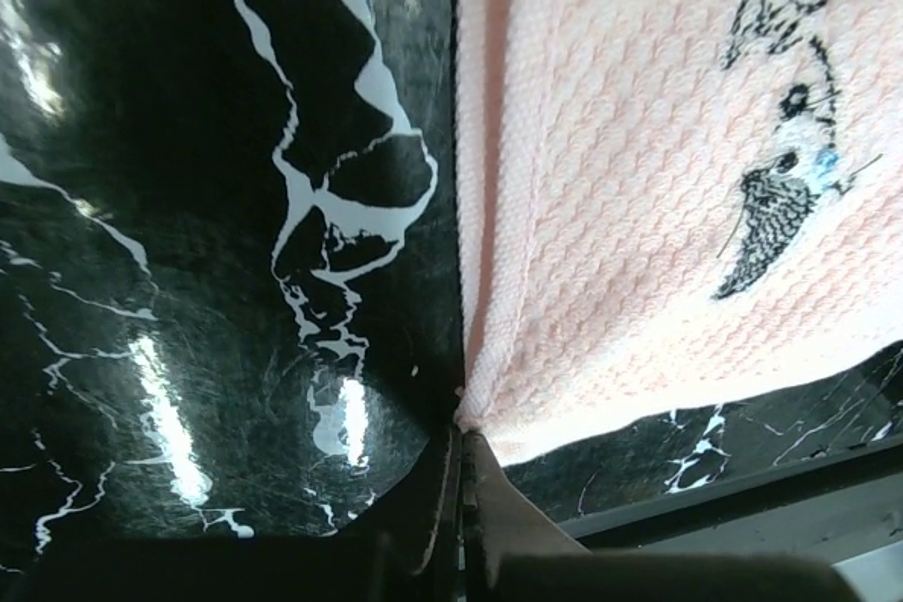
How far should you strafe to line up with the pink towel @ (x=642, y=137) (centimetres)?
Something like 3.3 centimetres to the right.

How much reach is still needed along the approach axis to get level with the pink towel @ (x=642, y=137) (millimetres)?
About 18 millimetres.

